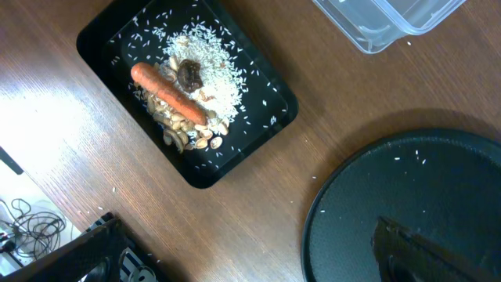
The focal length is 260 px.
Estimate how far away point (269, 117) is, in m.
0.374
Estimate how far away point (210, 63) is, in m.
0.363
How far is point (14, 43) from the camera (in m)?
0.375
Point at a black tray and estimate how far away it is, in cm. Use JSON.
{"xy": [103, 39], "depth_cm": 36.3}
